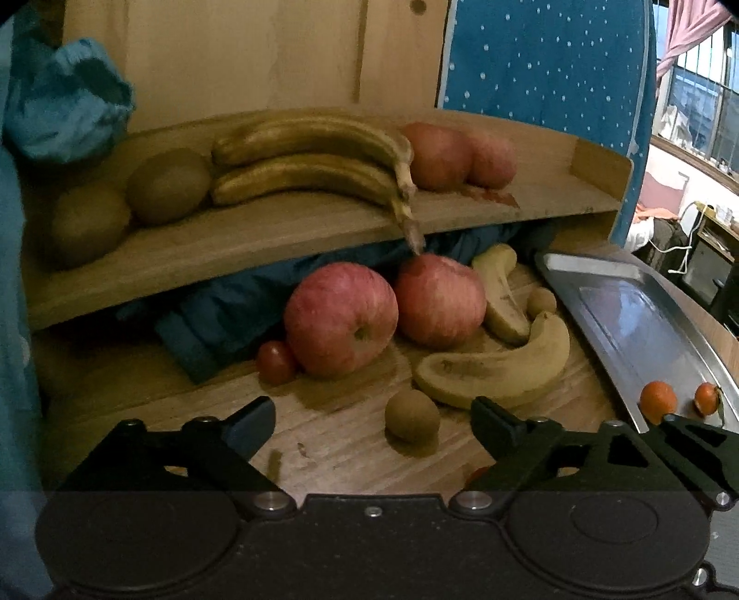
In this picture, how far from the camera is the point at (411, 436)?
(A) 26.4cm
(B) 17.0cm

(B) 17.0cm

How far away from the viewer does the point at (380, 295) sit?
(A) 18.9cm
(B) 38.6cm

(A) 18.9cm

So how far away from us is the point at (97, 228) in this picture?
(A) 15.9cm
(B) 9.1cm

(A) 15.9cm

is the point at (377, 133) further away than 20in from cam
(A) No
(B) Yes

(A) No

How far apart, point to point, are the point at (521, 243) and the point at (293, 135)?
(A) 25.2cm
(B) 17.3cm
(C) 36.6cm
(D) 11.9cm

(A) 25.2cm

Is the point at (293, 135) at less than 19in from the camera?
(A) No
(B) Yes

(B) Yes

